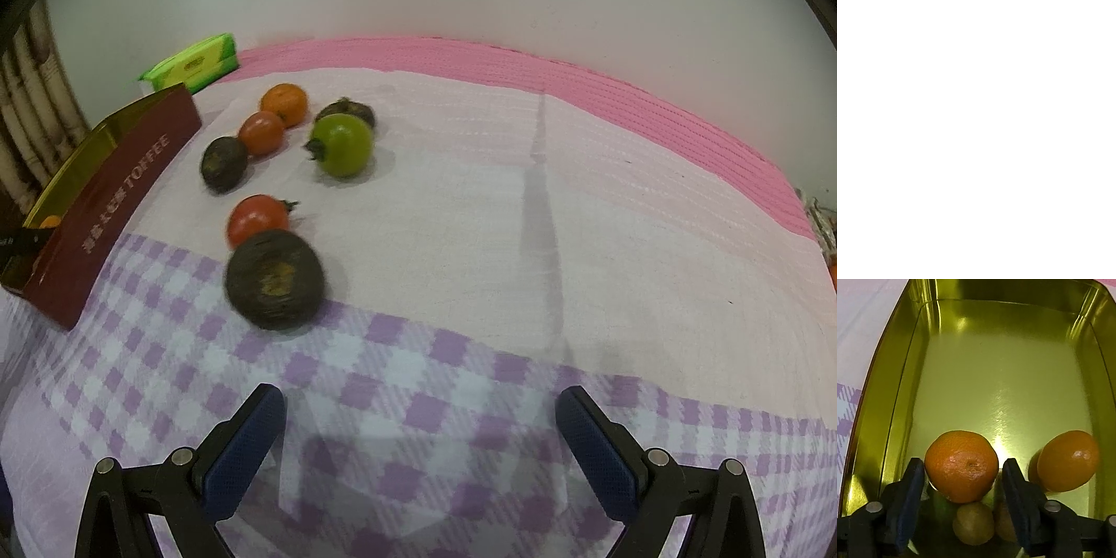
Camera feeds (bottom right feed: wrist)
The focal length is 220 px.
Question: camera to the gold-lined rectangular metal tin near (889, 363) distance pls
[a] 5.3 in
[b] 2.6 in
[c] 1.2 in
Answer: [a] 5.3 in

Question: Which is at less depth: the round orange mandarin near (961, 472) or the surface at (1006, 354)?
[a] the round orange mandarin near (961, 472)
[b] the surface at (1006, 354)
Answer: [a] the round orange mandarin near (961, 472)

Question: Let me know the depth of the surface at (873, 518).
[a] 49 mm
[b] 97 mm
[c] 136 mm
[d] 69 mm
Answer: [d] 69 mm

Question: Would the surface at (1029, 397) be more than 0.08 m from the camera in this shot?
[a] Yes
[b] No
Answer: [a] Yes

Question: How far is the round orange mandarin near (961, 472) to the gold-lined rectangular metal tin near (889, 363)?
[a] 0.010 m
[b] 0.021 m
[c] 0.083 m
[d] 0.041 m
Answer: [c] 0.083 m

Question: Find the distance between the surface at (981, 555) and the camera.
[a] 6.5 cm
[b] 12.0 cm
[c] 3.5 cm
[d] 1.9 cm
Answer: [b] 12.0 cm

